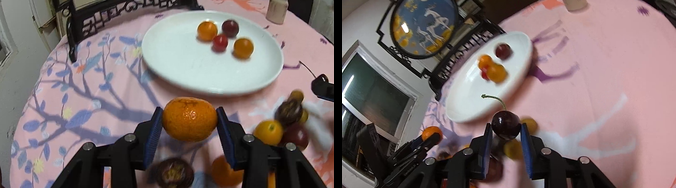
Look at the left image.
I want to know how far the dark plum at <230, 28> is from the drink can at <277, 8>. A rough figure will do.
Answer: 9 inches.
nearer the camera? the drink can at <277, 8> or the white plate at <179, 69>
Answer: The white plate.
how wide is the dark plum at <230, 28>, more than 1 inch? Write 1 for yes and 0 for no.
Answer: 1
